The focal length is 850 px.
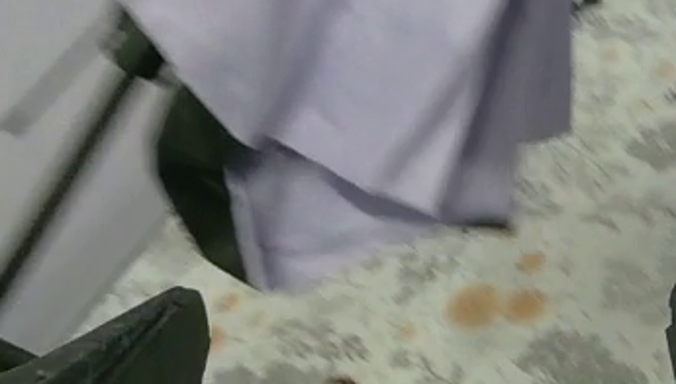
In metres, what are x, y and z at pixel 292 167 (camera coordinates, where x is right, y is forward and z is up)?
(-0.012, 0.253, 0.007)

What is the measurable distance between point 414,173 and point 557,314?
372 mm

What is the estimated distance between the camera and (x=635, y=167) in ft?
2.040

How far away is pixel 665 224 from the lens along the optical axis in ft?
1.880

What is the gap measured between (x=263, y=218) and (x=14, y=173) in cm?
66.3

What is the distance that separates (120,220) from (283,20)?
743 mm

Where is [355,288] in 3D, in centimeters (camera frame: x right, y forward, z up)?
(1.6, 68.0, -7.7)

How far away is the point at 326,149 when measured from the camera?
0.785 feet

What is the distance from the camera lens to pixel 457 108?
22.0 cm

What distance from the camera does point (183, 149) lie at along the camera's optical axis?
25.6cm

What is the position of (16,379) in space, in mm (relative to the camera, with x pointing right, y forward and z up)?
(-39, 108, -23)

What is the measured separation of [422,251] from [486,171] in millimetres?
433

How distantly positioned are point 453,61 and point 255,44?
0.183 feet

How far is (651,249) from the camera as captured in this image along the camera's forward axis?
1.853 ft

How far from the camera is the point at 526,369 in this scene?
1.808 ft

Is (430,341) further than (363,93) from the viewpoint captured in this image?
Yes

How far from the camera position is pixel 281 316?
70.1 centimetres

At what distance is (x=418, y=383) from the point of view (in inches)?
23.13
